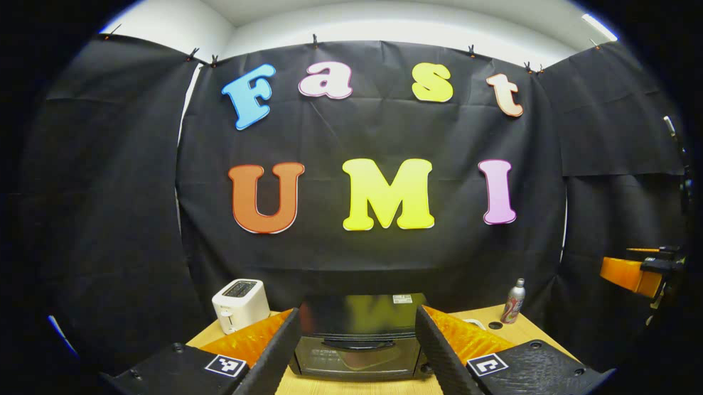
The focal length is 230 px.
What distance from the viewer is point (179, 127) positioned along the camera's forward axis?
2.370ft

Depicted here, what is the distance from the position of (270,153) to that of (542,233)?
3.735ft

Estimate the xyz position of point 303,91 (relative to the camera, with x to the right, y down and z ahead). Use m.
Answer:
(-0.195, -0.491, 0.815)

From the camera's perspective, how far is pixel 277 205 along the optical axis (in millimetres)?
775

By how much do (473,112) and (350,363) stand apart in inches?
41.18

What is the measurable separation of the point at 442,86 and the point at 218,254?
120.6 cm

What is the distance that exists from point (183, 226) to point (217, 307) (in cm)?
46.8

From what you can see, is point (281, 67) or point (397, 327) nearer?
point (397, 327)

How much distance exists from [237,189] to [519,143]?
1139 mm

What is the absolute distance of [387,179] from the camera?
79.2 centimetres

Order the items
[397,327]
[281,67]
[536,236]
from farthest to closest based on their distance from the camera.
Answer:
1. [281,67]
2. [536,236]
3. [397,327]

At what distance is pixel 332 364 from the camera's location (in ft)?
1.113

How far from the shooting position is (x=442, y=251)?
73.8 centimetres

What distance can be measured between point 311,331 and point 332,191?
1.726ft

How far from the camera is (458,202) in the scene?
0.765 metres

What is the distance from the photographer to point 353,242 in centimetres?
75.4

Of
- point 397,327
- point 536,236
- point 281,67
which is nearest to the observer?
point 397,327

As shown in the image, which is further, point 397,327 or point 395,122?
point 395,122

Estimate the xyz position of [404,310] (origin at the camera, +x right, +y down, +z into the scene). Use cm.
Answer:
(11.5, 27.6, 42.7)

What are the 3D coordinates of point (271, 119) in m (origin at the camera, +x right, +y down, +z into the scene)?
(-0.315, -0.351, 0.808)

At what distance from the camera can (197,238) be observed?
756mm

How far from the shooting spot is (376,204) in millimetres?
774

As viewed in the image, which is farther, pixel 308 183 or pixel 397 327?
pixel 308 183
